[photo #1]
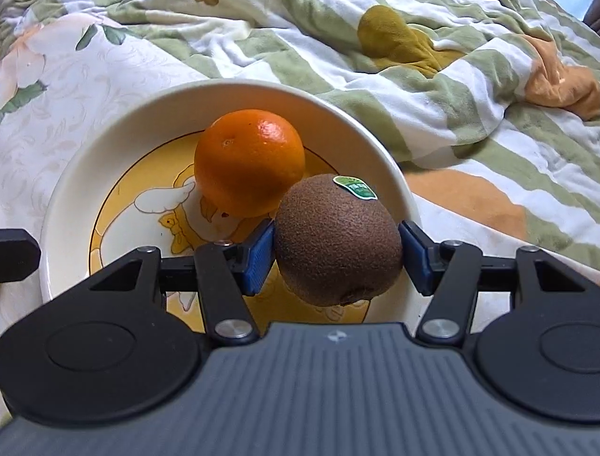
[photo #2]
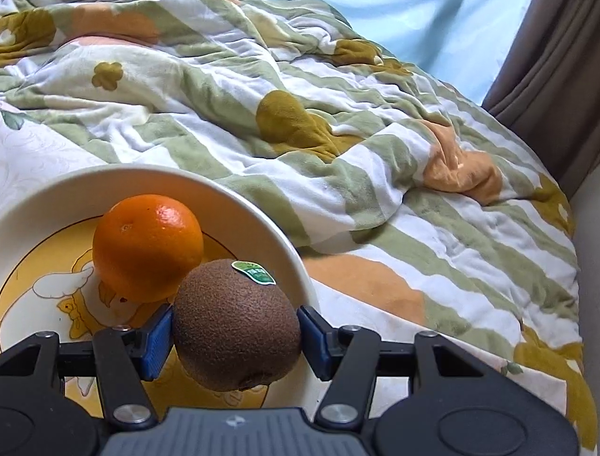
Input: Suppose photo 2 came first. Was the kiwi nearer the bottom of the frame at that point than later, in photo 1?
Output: yes
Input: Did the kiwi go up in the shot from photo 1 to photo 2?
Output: no
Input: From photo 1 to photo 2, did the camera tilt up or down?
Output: up
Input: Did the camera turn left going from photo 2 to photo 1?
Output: yes
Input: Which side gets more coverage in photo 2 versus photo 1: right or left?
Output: right
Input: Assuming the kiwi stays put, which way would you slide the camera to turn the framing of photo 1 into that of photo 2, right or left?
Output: right
